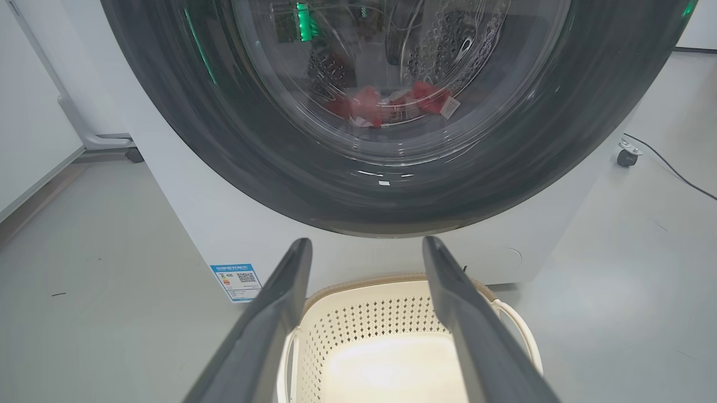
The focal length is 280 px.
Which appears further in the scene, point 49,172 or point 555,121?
point 49,172

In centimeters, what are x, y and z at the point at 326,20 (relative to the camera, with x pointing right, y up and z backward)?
(-3.4, 18.6, -28.8)

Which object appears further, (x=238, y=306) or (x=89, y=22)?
(x=238, y=306)

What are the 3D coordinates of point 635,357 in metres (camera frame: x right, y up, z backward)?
(0.445, -0.251, -0.440)

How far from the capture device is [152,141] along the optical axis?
294 mm

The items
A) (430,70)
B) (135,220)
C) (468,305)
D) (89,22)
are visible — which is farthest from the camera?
(135,220)

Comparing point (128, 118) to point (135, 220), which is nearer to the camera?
point (128, 118)

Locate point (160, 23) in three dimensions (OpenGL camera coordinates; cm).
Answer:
(-15.2, 13.7, -21.1)

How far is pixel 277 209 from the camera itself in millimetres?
322

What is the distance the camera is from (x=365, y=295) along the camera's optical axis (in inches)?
15.74

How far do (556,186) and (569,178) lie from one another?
18 mm

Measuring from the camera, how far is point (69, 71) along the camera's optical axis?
773 mm

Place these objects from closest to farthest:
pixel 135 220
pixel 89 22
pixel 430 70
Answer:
1. pixel 89 22
2. pixel 430 70
3. pixel 135 220

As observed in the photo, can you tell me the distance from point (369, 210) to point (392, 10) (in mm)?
212

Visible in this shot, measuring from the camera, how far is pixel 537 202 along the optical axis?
1.254 ft

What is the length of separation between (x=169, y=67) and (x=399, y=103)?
0.245 metres

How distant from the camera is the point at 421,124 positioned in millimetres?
350

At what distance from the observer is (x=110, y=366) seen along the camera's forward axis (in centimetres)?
43.8

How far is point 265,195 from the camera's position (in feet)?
1.006

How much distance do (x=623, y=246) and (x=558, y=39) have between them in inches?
23.75

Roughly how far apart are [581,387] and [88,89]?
1.335 m

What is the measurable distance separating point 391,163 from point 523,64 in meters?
0.169

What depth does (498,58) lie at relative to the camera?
0.984 ft
